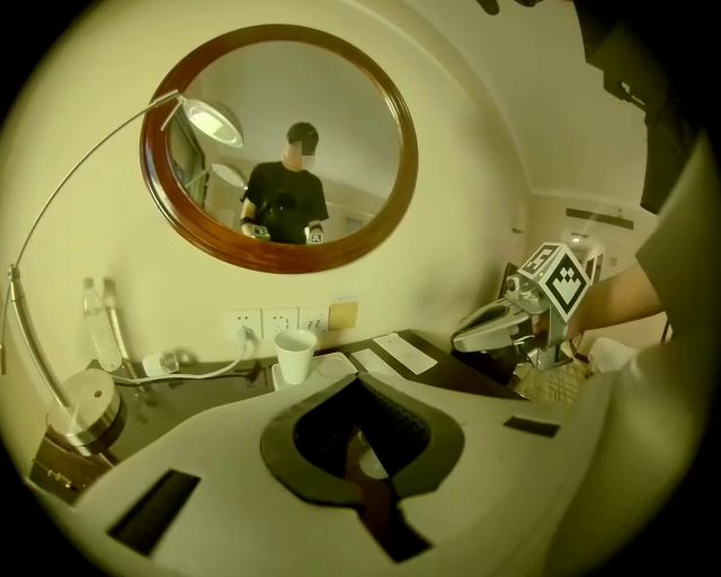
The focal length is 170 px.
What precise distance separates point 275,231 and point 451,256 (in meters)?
0.817

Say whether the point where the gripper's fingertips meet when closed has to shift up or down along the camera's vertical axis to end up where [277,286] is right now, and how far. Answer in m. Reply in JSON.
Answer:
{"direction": "up", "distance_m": 0.050}

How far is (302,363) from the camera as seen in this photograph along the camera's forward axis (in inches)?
11.39

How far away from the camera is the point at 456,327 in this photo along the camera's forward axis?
3.568ft

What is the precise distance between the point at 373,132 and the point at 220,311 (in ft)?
2.182

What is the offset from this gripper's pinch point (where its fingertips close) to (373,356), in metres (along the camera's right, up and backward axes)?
(0.045, -0.172, -0.400)

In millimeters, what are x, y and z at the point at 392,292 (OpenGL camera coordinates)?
(135, -27, -631)

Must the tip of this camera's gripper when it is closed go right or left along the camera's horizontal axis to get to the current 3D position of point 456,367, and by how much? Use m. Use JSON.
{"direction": "right", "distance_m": 0.321}

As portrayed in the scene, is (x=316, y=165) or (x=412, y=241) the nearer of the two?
(x=316, y=165)

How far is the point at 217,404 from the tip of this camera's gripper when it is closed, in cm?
36.4

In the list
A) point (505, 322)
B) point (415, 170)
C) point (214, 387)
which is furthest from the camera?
point (415, 170)

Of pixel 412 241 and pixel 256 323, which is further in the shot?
pixel 412 241

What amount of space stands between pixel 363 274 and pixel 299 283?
204 millimetres

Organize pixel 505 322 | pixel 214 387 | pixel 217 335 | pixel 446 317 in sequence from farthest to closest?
pixel 446 317
pixel 217 335
pixel 214 387
pixel 505 322

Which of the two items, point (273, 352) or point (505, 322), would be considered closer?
point (505, 322)

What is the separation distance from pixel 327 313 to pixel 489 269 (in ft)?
4.756

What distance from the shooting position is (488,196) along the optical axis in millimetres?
966

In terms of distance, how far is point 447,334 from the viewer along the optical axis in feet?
3.365

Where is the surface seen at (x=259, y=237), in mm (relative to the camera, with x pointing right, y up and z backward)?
(-216, 107, -342)

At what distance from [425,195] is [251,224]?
0.621 metres

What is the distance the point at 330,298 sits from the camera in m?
0.496

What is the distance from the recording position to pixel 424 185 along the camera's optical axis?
592 mm

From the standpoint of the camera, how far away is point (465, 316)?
3.746 feet

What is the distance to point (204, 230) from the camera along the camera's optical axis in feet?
0.876

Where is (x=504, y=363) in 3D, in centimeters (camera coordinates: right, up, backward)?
(96.2, -51.1, -84.5)

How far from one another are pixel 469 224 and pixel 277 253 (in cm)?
101.8

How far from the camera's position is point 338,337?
0.545 metres
